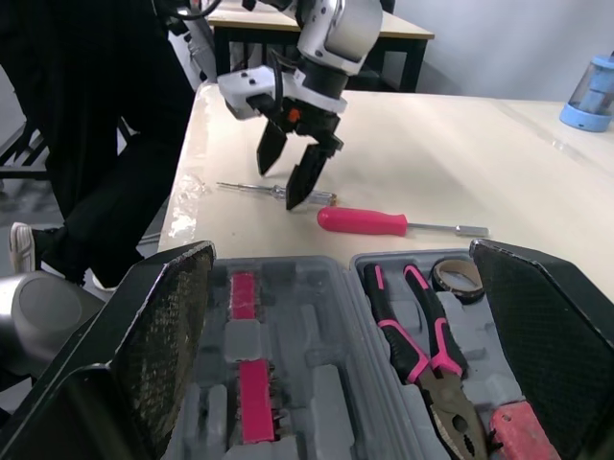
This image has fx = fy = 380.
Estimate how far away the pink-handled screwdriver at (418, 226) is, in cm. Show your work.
Actual size ≈ 17.1 cm
Endpoints: (317, 217), (488, 233)
Size in the image = sqrt((488 - 317)^2 + (233 - 217)^2) = 172 px
Distance from the camera = focal length * actual size / size in the image = 380 * 17.1 / 172 = 37.8 cm
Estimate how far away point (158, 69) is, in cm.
81.7
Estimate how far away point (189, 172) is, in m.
0.434
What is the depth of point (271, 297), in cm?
28.0
